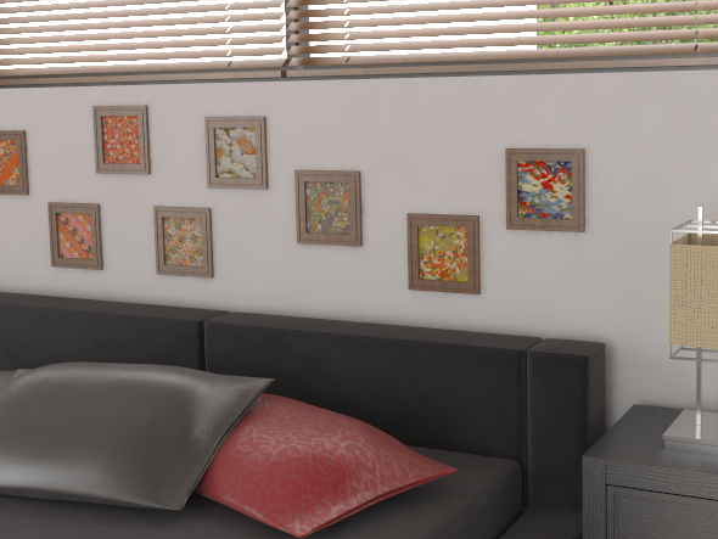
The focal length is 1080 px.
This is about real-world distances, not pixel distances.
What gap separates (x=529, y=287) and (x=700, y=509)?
75 centimetres

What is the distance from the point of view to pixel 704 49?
103 inches

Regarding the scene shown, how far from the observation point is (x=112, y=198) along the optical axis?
3.27 meters

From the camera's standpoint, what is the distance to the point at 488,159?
266cm

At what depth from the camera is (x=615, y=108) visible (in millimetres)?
2479

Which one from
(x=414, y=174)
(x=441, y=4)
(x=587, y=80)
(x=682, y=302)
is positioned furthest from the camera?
(x=441, y=4)

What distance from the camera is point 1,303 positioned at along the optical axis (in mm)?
3299

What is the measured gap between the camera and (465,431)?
8.50ft

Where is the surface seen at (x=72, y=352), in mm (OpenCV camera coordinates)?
(-818, 235, 3183)

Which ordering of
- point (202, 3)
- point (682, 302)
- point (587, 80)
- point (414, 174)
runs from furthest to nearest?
point (202, 3), point (414, 174), point (587, 80), point (682, 302)

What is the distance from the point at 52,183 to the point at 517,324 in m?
1.56

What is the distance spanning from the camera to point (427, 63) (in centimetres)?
304

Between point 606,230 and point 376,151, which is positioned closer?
point 606,230

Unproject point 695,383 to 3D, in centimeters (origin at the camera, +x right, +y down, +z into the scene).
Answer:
(79, 27, 249)

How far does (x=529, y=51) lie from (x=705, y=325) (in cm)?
102

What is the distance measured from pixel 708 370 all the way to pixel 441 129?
2.88 ft

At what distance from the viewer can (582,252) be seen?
2.57 meters

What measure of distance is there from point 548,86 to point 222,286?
3.70 ft

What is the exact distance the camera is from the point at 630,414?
2.44m

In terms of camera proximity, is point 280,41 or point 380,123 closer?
point 380,123

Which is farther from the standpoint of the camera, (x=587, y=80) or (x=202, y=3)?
(x=202, y=3)

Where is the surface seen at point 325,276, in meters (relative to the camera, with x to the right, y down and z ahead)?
(-0.09, 0.02, 2.95)

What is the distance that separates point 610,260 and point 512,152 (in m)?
0.35
